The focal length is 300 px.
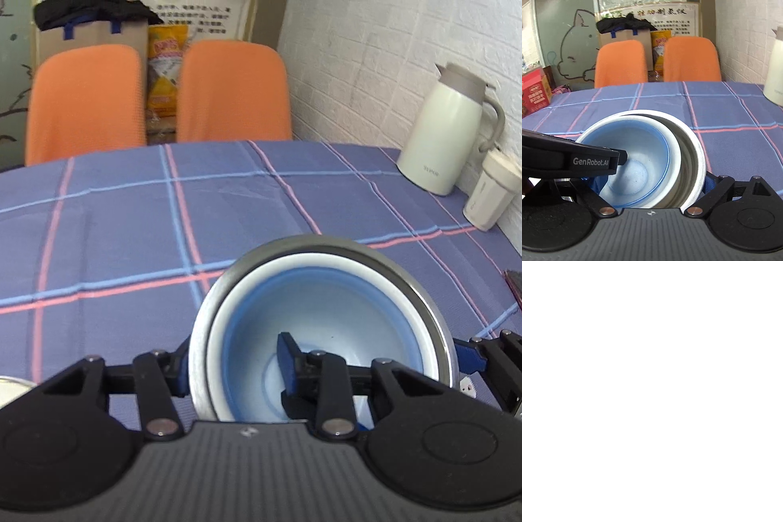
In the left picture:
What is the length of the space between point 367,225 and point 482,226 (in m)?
0.281

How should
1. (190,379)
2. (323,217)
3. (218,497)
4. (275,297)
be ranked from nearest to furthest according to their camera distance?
(218,497) < (190,379) < (275,297) < (323,217)

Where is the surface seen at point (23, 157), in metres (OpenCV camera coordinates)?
(-1.148, -0.509, 1.041)

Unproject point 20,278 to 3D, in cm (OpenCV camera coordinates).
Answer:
(-23.3, 1.6, 22.0)

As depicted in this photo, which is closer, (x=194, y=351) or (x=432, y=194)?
(x=194, y=351)

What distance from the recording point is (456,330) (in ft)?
0.889

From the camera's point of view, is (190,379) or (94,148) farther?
(94,148)

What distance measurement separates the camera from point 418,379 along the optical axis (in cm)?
8.4

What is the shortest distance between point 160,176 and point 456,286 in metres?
0.411

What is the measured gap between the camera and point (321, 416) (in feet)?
0.214

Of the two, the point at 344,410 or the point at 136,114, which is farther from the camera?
the point at 136,114

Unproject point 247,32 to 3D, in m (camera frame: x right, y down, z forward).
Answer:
(-0.052, -1.017, 1.040)

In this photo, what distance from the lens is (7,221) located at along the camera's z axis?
266mm

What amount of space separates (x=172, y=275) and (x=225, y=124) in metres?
0.724

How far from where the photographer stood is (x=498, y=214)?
0.415 meters

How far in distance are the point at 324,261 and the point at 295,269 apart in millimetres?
17

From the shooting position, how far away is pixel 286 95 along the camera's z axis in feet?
2.857

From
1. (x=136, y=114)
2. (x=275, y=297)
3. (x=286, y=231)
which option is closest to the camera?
(x=275, y=297)

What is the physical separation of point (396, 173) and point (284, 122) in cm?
51.3

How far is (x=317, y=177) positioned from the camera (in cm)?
43.7

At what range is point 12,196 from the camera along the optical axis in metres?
0.299

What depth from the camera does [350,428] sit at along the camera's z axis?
0.059 metres

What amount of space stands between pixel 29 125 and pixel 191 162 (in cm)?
63.0
